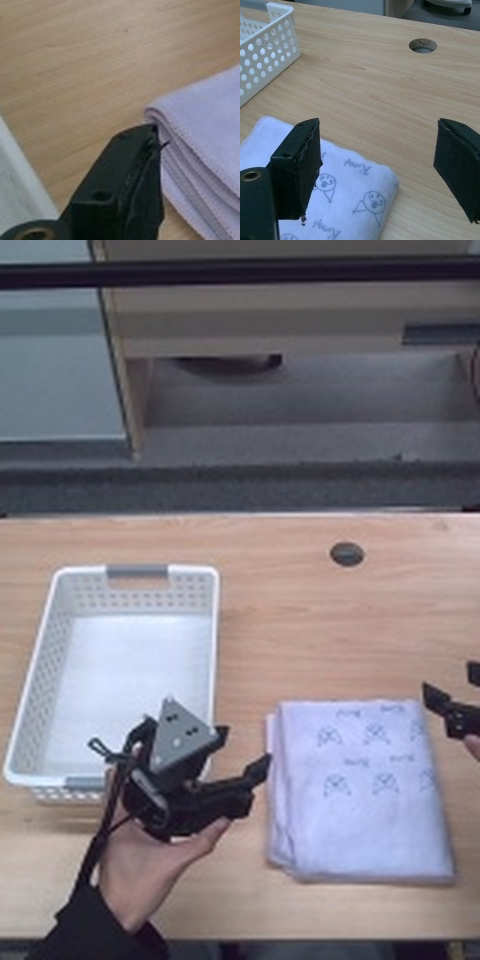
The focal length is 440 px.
* **camera range to the surface at (84, 66):** 32.3 cm
* **distance from camera to the surface at (218, 53):** 32.5 cm
* **nearest pick (the surface at (234, 15), the surface at (129, 220)):** The surface at (129, 220)
* **distance from camera to the surface at (143, 192):** 8.4 cm
* **camera range to the surface at (67, 33):** 34.7 cm
